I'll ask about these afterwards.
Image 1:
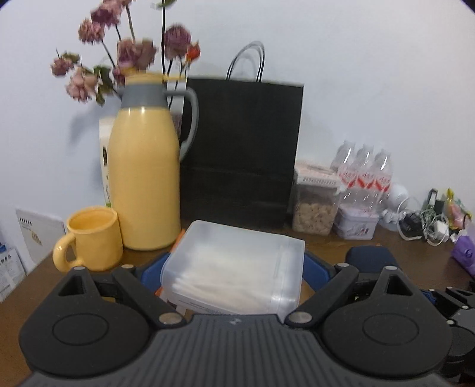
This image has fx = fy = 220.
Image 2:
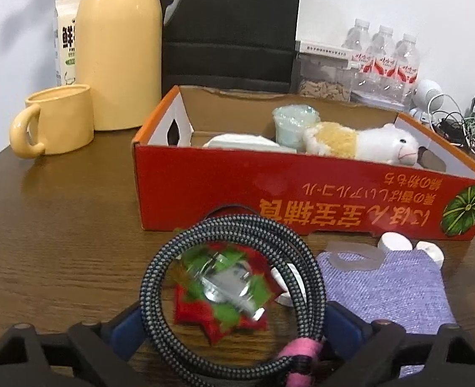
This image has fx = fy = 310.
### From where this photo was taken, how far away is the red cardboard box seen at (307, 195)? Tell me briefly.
Depth: 22.4 cm.

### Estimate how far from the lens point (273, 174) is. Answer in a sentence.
It's about 21.3 cm away.

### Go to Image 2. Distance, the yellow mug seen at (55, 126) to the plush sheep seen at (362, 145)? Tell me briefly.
Best guess: 36.0 cm.

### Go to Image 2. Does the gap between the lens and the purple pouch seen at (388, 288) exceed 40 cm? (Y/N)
N

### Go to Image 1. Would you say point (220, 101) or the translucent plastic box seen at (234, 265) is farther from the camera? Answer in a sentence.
Point (220, 101), it's more distant.

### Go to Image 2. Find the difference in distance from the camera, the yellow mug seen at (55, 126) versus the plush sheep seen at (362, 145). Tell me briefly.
Something like 5.9 cm.

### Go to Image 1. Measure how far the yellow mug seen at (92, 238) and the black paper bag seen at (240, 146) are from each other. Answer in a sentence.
That's roughly 33.9 cm.

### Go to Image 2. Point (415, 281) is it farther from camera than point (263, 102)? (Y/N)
N

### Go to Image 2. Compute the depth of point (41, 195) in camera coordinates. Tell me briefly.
Maybe 27.8 cm.

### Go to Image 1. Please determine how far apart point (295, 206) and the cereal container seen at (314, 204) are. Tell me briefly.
Approximately 4.5 cm.

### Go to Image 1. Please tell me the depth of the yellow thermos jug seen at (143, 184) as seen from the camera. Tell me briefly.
Approximately 34.5 cm.

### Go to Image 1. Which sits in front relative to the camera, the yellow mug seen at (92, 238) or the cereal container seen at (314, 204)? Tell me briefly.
The yellow mug, it seems.

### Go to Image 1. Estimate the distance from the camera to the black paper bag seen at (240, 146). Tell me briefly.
46.4 cm.

